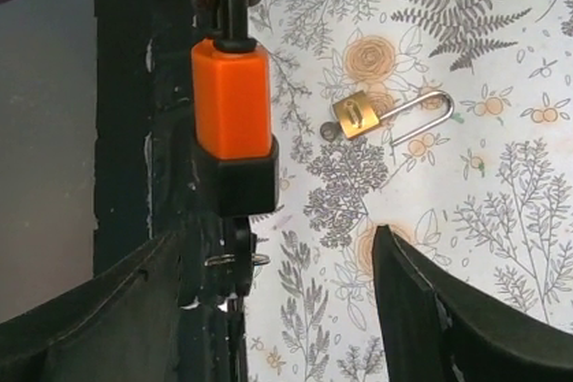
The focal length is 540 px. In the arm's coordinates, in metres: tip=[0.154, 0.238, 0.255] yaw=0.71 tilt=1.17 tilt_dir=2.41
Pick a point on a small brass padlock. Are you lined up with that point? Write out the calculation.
Small brass padlock: at (356, 114)
Spot straight below the gripper: (380, 293)
Gap right in the image ≈ -0.010 m
Gap up in the image ≈ 0.127 m
Image right, in the arm's axes = (cos(yaw), sin(yaw)) = (cos(0.71), sin(0.71)) = (0.758, 0.652)
Image up, in the arm's axes = (-sin(yaw), cos(yaw)) = (-0.652, 0.758)
Move = gap right · image right + gap up · image up = -0.010 · (0.758, 0.652) + 0.127 · (-0.652, 0.758) = (-0.090, 0.090) m
Goal = tip + move = (0.154, 0.238) + (-0.090, 0.090) = (0.064, 0.328) m
Length of the move = √((-0.090)² + 0.090²) = 0.127 m
Lined up (within 0.02 m)? 0.127 ≥ 0.02, so no
